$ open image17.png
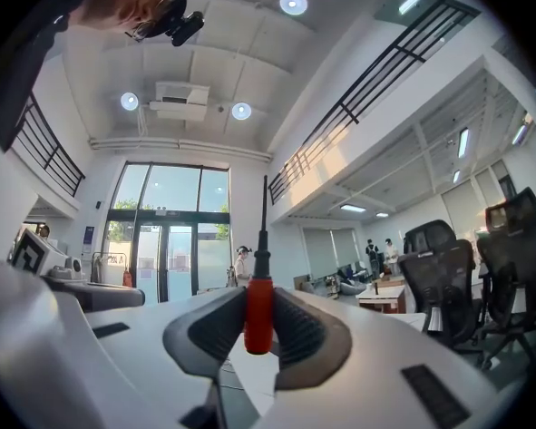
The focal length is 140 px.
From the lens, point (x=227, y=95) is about 3.50 m away.
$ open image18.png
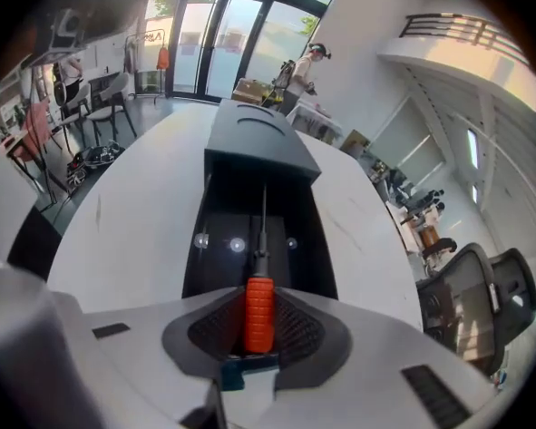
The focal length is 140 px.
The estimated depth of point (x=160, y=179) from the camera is 0.20 m.
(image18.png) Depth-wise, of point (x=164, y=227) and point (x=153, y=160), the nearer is point (x=164, y=227).
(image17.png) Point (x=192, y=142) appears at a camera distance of 3.73 m.
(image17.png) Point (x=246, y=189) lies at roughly 4.29 m from the camera.
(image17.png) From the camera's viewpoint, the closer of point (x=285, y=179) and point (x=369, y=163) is point (x=369, y=163).
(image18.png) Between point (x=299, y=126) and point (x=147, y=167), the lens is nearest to point (x=147, y=167).
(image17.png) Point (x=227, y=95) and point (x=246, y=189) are 3.17 m apart.
